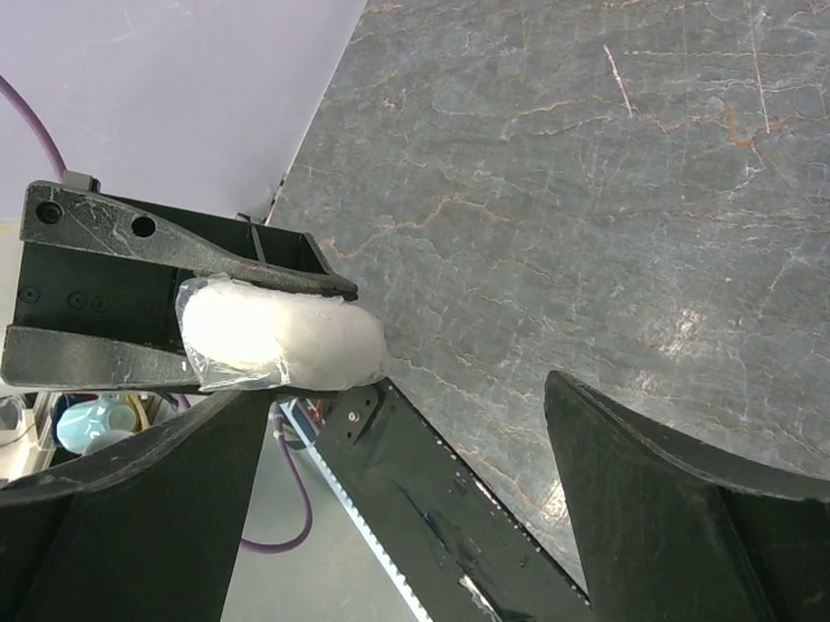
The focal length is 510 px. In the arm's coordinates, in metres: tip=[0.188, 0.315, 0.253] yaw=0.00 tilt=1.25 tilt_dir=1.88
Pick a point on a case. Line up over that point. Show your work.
Case: at (279, 337)
Going straight down, the gripper lands at: (405, 382)
Gap right in the picture ~ -0.007 m
Gap up in the picture ~ 0.008 m
Picture right, in the arm's axes = (cos(yaw), sin(yaw)) = (cos(0.00), sin(0.00)) = (1.000, 0.000)
Picture up, in the arm's axes = (-sin(yaw), cos(yaw)) = (0.000, 1.000)
Move = gap right * picture right + gap up * picture up = -0.007 * (1.000, 0.000) + 0.008 * (0.000, 1.000) = (-0.007, 0.008) m
New position = tip + move = (0.188, 0.315) + (-0.007, 0.008) = (0.181, 0.323) m
Length of the move = sqrt((-0.007)**2 + 0.008**2) = 0.011 m
Already lined up (within 0.02 m)? 0.011 < 0.02, so yes
